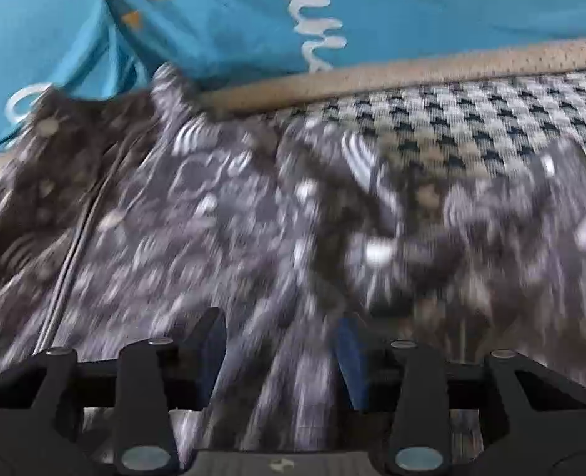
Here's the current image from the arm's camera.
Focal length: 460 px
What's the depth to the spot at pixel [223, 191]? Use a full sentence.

The camera is separated from the spot at pixel [223, 191] by 28 centimeters.

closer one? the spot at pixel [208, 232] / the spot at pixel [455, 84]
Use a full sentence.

Between the spot at pixel [208, 232] and the spot at pixel [455, 84], the one more in the foreground is the spot at pixel [208, 232].

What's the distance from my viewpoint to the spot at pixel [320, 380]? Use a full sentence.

Relative to the camera, the spot at pixel [320, 380] sits at a depth of 16 centimeters.

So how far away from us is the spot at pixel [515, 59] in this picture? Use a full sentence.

The spot at pixel [515, 59] appears at a camera distance of 33 centimeters.

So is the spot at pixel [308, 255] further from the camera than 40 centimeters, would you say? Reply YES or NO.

NO.

